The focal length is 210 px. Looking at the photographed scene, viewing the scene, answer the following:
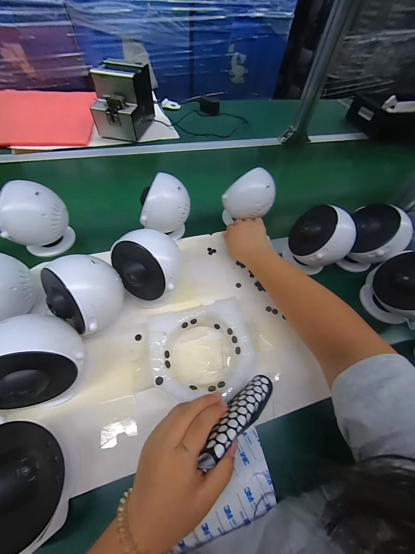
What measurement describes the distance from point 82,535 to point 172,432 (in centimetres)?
24.1

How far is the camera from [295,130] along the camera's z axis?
2.342 feet

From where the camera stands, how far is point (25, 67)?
2.473 ft

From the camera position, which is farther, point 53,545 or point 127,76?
point 127,76

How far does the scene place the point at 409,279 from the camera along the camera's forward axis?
33.4 centimetres

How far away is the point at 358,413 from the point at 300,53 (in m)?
1.568

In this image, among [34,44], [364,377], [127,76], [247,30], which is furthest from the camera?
[247,30]

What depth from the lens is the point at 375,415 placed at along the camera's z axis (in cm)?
19.3

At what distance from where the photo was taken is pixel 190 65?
863 mm

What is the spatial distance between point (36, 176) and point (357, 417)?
146.6 cm

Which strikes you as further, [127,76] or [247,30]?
[247,30]

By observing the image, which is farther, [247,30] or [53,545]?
[247,30]

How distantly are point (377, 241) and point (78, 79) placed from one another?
1.155 meters

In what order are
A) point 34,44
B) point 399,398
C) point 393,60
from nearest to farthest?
point 399,398
point 34,44
point 393,60

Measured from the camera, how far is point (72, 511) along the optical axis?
27.9 centimetres

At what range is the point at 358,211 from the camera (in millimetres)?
414

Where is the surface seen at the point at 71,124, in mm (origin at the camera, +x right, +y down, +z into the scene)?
(-599, -667, 928)

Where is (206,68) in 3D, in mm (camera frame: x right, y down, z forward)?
(-3, -881, 894)

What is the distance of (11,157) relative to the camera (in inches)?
23.87

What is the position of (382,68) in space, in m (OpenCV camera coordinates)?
(0.928, -1.102, 1.119)

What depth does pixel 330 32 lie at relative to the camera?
53.4 centimetres

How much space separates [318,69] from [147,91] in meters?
0.503

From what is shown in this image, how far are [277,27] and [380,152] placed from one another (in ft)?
2.123
